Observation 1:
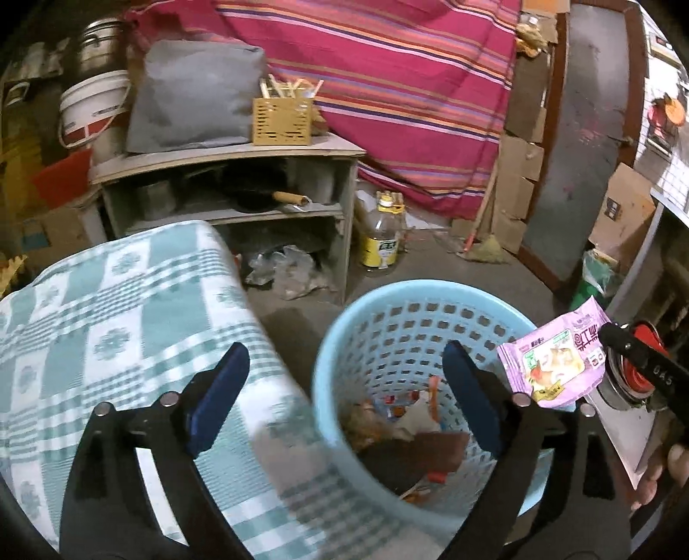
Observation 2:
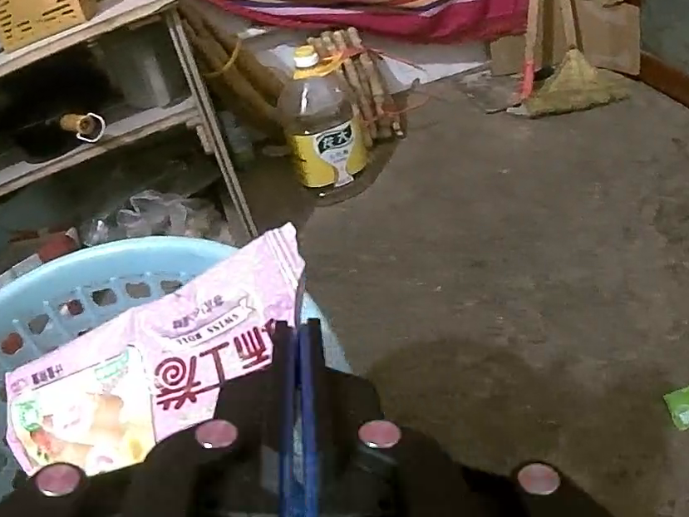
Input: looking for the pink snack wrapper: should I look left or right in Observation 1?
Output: right
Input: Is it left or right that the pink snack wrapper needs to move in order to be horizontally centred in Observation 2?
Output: right
